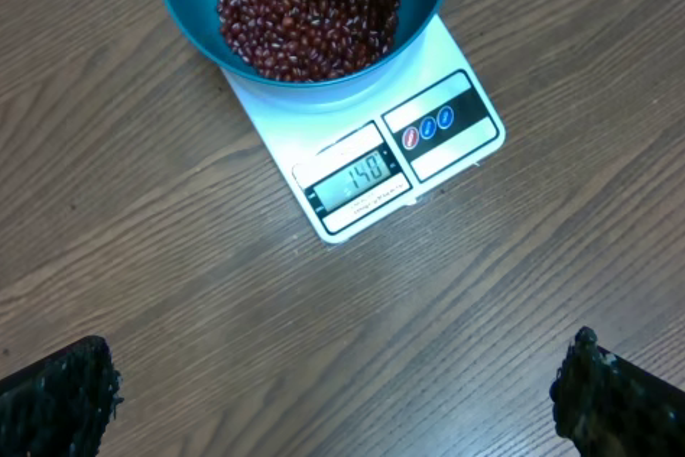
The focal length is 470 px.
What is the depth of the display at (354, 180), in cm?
33.0
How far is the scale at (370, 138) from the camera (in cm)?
33.4
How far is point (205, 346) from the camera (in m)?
0.340
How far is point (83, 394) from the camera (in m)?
0.085
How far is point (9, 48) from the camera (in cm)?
35.9
